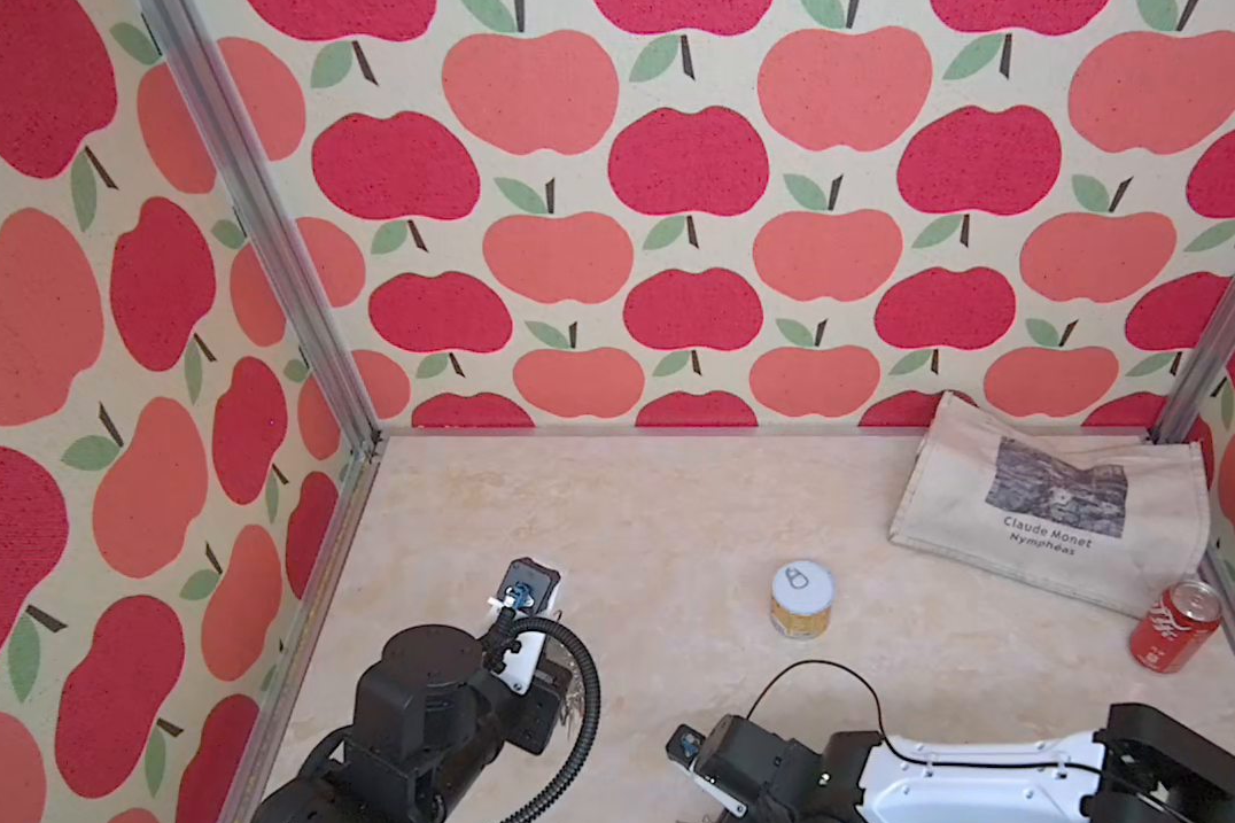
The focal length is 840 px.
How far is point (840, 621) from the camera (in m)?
1.030
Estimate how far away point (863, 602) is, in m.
1.051
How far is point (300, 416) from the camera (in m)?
1.117
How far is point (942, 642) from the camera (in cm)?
100.7
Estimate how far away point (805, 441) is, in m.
1.232
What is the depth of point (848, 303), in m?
1.128
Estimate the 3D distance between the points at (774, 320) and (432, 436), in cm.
53.8
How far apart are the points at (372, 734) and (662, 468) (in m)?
0.757
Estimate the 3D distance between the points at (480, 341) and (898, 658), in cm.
70.4
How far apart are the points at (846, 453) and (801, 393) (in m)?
0.111
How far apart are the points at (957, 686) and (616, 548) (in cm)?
46.2
